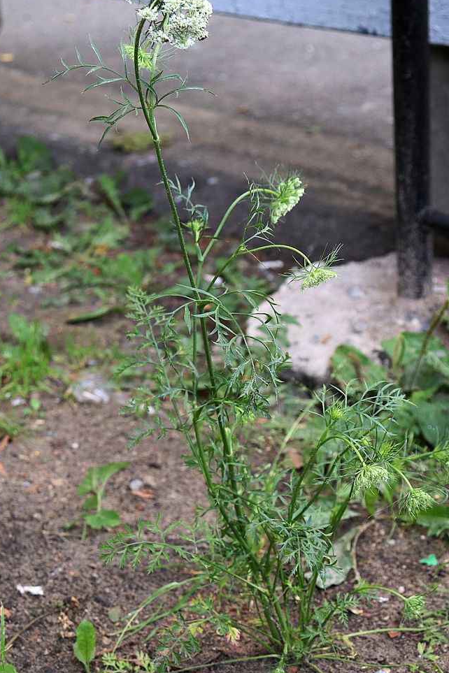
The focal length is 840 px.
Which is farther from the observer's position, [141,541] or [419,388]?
[419,388]

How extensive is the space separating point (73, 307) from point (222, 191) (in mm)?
1015

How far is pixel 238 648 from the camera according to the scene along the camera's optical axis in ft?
6.08

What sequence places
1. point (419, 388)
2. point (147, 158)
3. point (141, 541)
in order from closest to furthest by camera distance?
point (141, 541)
point (419, 388)
point (147, 158)

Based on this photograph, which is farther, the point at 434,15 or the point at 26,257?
the point at 26,257

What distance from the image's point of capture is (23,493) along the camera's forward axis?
2.33 meters

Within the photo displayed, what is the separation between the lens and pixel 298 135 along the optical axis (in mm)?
4521

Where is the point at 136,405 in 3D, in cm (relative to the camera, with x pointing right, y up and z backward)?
(-17, -13, -161)

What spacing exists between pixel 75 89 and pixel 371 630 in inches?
165

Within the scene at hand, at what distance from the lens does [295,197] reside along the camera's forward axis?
53.0 inches

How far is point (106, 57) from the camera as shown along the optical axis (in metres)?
5.76

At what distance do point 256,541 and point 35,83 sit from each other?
14.5ft

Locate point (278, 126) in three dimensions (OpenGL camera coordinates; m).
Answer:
(0.30, 1.16, -4.65)

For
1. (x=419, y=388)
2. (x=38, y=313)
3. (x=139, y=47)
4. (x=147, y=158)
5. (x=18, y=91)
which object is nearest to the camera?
(x=139, y=47)

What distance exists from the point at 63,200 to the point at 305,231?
1.18m

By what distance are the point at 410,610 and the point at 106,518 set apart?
88 cm

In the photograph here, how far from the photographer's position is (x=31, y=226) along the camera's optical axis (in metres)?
3.82

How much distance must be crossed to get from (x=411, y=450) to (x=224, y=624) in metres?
0.90

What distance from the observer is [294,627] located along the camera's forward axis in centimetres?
187

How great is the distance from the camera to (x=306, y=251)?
3.46 metres

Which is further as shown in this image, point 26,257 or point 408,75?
point 26,257

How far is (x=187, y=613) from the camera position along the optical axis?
193 cm

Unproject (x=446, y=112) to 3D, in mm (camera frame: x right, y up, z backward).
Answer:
(778, 785, -2969)
